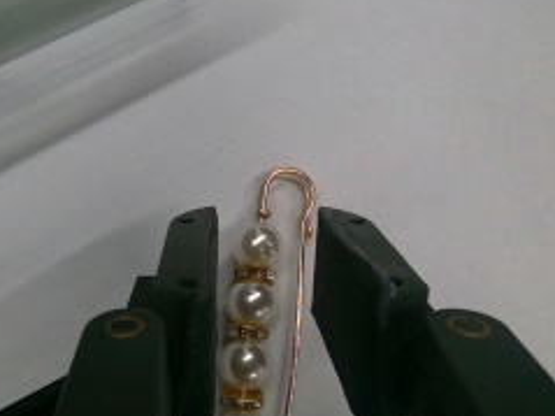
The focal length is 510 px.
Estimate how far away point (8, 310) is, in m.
0.11
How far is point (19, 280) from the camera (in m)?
0.11
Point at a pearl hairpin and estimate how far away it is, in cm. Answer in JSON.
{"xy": [244, 359], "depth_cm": 11.4}
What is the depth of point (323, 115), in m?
0.14
